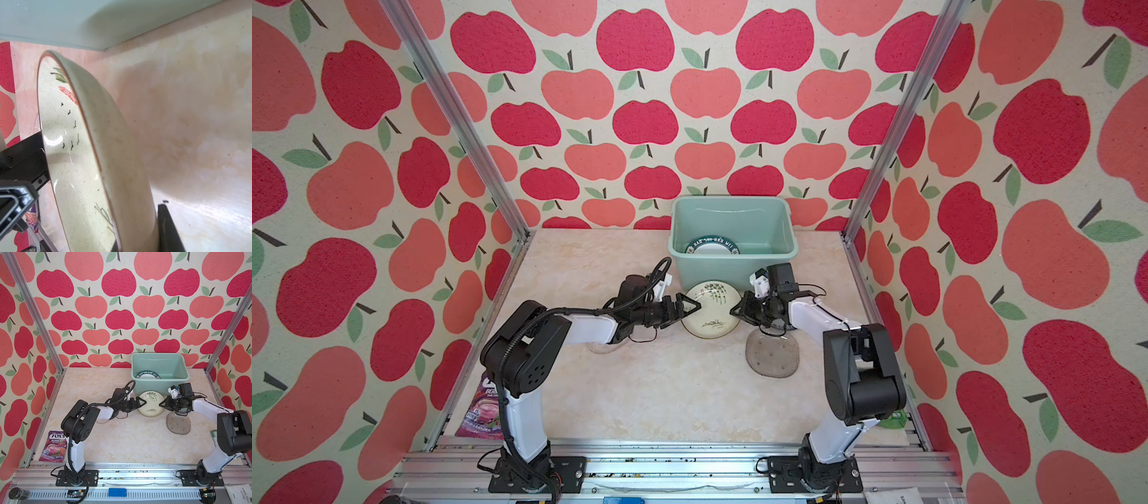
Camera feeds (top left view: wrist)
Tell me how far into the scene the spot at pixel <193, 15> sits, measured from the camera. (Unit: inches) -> 5.0 in
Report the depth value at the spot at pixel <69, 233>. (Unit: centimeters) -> 18.4 cm
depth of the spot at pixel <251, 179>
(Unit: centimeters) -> 11.1 cm
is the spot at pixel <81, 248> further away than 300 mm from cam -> No
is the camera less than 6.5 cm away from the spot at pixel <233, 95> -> No
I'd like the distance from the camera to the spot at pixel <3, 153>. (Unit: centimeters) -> 20.6 cm
